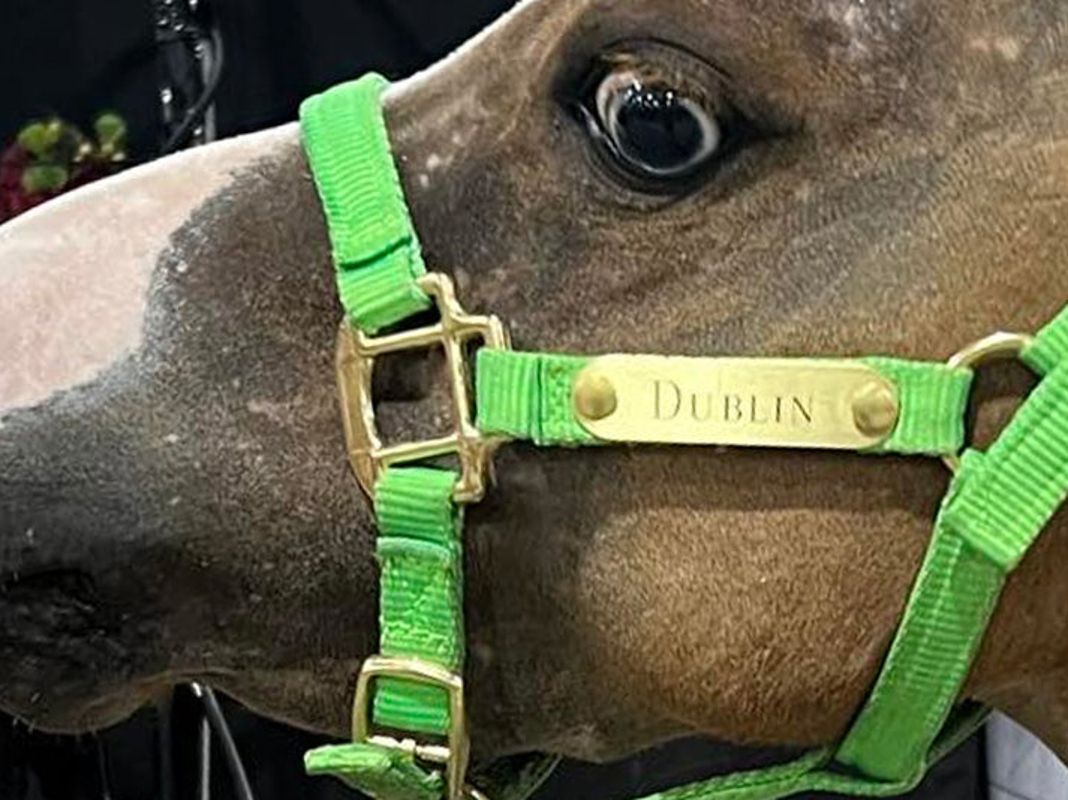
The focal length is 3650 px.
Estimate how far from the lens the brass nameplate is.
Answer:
Looks like 1017 mm.
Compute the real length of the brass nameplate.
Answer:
92 mm end to end.
